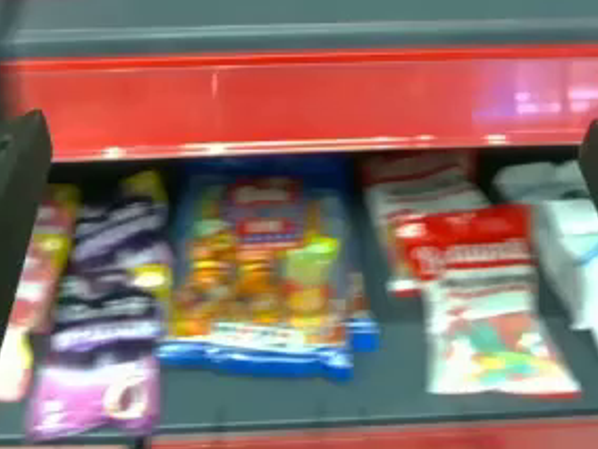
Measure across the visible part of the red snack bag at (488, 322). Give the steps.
True span ≈ 15.2 cm
Edges: (464, 211), (504, 390)
Span in pixels = √((504 − 464)² + (390 − 211)²) = 183 px
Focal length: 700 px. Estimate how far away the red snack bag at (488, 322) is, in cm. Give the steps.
Depth = focal length × true span ÷ span in pixels = 700 × 15.2 ÷ 183 = 58.1 cm
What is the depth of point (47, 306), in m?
0.58
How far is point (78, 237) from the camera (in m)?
0.63
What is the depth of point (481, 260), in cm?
58.0
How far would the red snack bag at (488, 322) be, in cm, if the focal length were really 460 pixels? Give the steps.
Depth = focal length × true span ÷ span in pixels = 460 × 15.2 ÷ 183 = 38.2 cm
